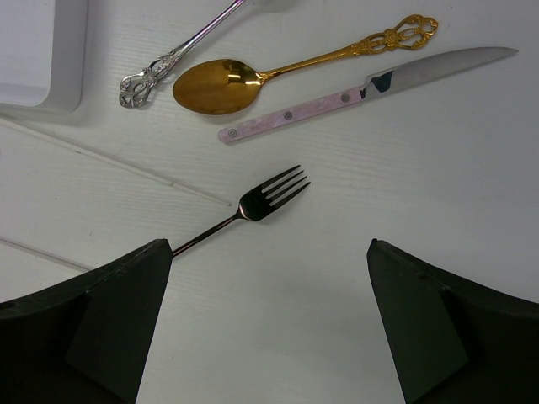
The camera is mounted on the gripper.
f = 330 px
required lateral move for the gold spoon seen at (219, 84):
left
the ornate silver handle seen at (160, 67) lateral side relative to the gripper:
left
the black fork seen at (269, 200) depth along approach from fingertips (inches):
3
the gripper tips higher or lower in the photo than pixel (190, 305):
higher
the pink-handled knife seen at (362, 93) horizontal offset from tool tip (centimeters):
7 to the right
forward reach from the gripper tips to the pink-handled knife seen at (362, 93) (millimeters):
152
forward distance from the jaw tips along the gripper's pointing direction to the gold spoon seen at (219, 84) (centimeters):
14
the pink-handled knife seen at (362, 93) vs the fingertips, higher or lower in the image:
higher
